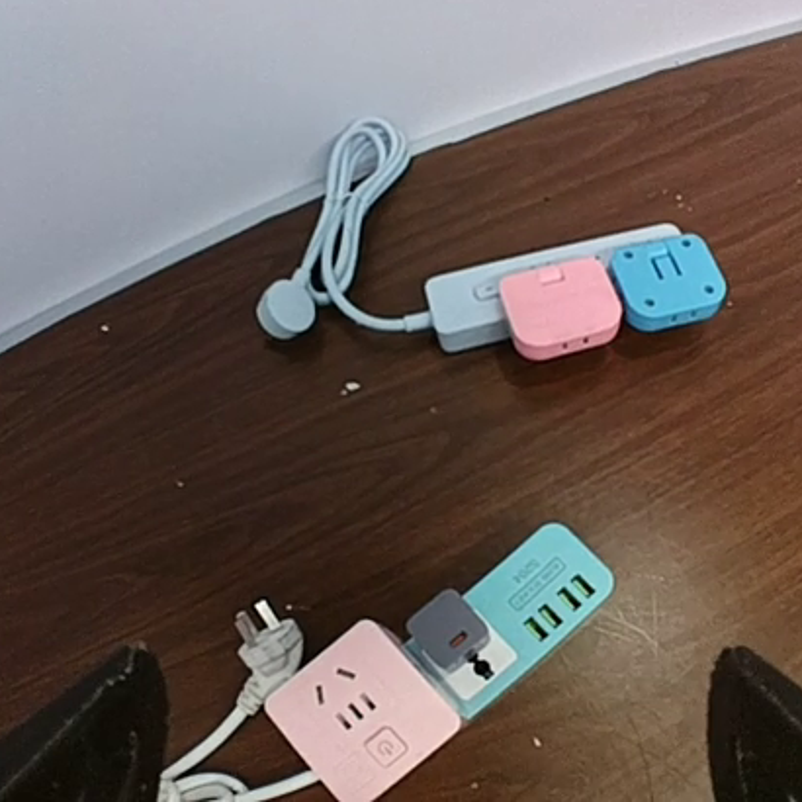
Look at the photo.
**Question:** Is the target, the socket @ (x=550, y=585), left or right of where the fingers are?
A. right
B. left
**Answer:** A

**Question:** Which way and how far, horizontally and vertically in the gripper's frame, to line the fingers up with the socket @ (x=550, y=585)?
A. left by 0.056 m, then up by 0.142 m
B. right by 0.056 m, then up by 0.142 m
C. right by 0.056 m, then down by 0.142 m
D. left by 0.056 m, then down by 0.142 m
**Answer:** C

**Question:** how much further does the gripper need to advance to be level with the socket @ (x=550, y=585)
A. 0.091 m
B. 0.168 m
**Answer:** B

